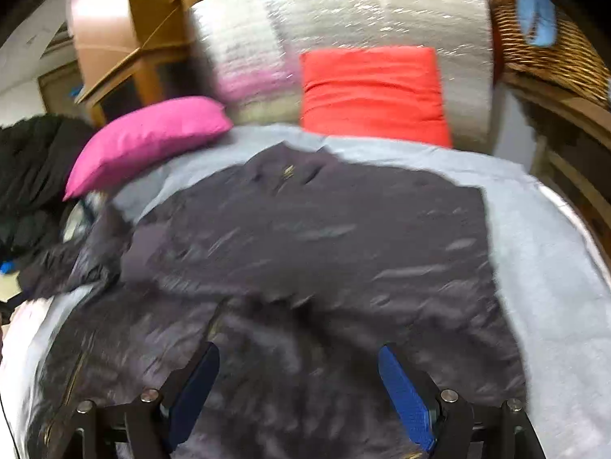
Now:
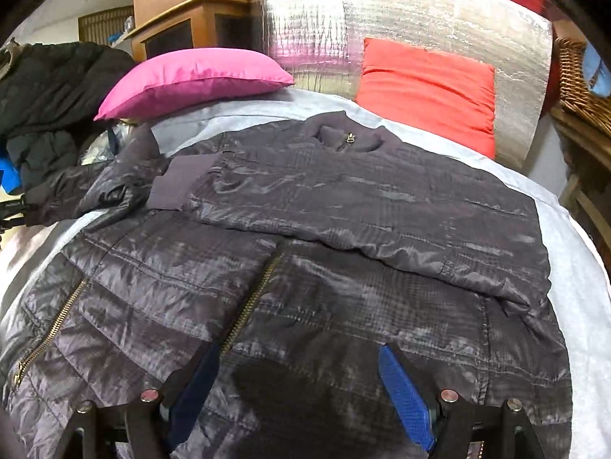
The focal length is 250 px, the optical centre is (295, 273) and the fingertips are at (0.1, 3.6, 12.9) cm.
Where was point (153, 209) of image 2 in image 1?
[126, 283]
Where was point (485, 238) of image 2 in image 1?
[413, 257]
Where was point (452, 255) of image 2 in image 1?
[372, 286]
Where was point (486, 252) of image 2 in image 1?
[411, 274]
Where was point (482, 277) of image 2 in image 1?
[404, 303]
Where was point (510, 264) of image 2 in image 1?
[439, 280]
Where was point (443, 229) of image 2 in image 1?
[369, 259]
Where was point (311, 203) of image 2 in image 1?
[242, 262]
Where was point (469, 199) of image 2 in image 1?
[403, 214]
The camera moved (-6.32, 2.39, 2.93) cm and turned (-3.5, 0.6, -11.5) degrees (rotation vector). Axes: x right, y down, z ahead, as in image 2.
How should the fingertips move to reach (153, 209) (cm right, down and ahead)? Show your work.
Match in image 1: (126, 283)
Lens distortion: too large to triangulate
Depth by eye ≈ 25.3 cm
Right of the camera ≈ -16.7 cm
Down from the camera ≈ -7.6 cm
Offset = (right, down, depth) - fingertips = (-16.7, -7.6, 25.3) - (0.1, 3.6, 12.9) = (-16.8, -11.2, 12.4) cm
If I closed now, would that point be between the fingertips? no
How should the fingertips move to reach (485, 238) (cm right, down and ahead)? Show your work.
Match in image 1: (413, 257)
Lens distortion: too large to triangulate
Depth by eye ≈ 16.1 cm
Right of the camera ≈ 15.7 cm
Down from the camera ≈ -2.9 cm
Offset = (right, down, depth) - fingertips = (15.7, -2.9, 16.1) - (0.1, 3.6, 12.9) = (15.6, -6.5, 3.2) cm
If I closed now, would that point be between the fingertips? no
